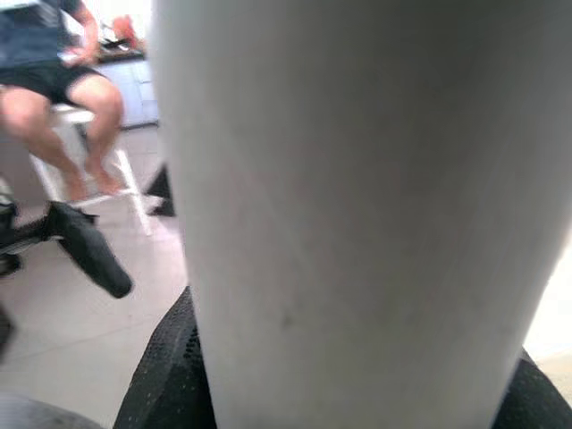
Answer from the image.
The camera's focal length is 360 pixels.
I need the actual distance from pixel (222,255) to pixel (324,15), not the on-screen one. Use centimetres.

approx. 3.9 cm

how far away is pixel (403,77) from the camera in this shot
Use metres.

approx. 0.049 m

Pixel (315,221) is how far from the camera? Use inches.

approx. 2.1 in

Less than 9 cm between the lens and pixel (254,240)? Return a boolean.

true

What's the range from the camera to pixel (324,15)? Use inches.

approx. 1.9 in

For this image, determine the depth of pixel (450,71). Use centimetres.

approx. 4.9 cm

